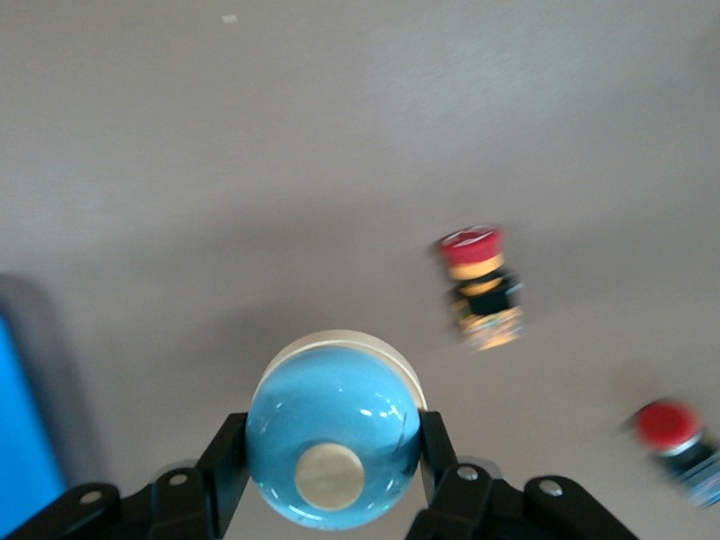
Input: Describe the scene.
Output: A black two-fingered gripper is at the bottom of the view, with a shiny light blue dome that has a cream rim and a cream round top between its fingers. To the right, on a plain grey surface, are two blurry button-like parts with red caps, one of them with a yellow band. A bright blue object is partly visible at the left edge.
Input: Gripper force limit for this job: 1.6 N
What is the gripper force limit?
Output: 1.6 N
Input: Say the depth of the blue bell at [331, 433]. Measure in mm. Roughly is fine.
Output: I'd estimate 126 millimetres.
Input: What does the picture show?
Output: A black gripper with a glossy light blue dome between its fingers, above a grey surface with two red-capped parts and a bright blue object at the edge.
